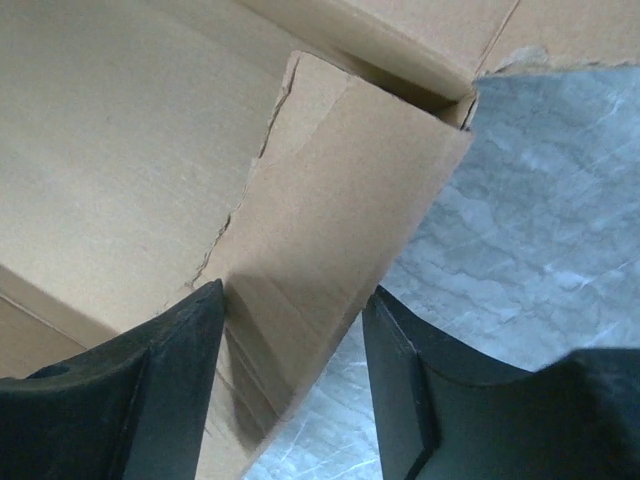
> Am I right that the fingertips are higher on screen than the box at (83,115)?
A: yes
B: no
B
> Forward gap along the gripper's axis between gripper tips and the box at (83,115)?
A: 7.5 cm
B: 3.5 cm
A
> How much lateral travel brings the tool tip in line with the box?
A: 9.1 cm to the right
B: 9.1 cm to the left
B
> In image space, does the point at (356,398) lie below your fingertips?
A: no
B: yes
B
